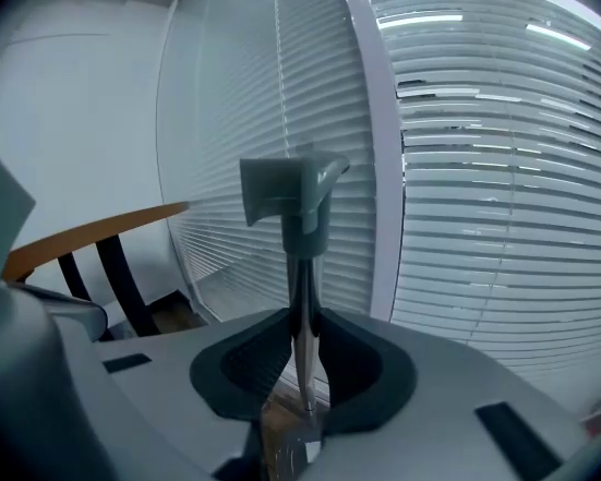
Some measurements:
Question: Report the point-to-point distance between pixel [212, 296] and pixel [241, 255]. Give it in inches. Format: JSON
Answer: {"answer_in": 18.5}

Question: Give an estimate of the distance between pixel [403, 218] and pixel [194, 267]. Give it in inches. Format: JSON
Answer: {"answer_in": 35.7}

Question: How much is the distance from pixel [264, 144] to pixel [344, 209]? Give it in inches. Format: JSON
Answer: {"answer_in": 8.0}

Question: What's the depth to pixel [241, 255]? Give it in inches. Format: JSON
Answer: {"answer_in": 18.1}

